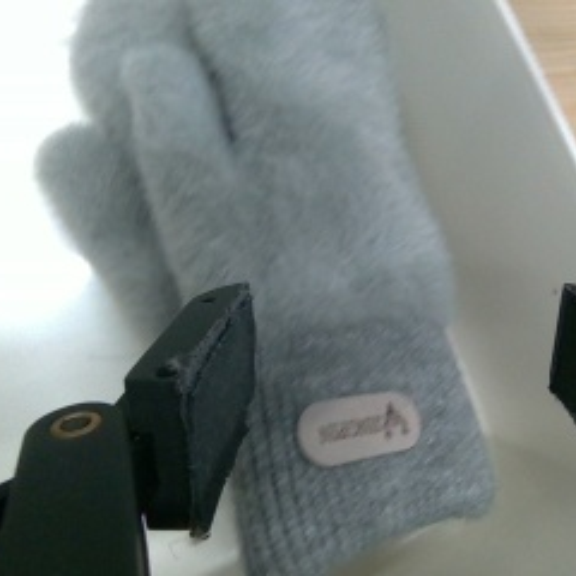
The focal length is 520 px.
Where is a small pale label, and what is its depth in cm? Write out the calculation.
Position in the image: (354, 428)
Endpoints: (352, 397), (364, 456)
Size in pixels = √((364 - 352)² + (456 - 397)²) = 60 px
True size ≈ 1.5 cm
Depth = focal length × true size / size in pixels = 520 × 1.5 / 60 = 13.0 cm
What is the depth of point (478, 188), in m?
0.197
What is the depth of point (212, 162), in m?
0.154
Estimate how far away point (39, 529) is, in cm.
4.9
